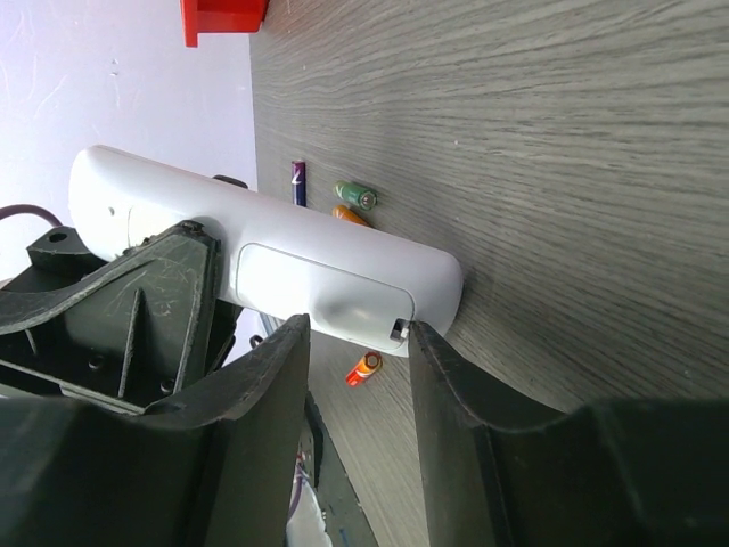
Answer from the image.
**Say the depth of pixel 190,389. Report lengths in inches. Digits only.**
3.4

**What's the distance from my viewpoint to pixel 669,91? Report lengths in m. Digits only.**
0.082

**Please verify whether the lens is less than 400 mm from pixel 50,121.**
no

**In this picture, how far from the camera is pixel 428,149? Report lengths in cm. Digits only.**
16.9

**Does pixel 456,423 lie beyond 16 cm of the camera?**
no

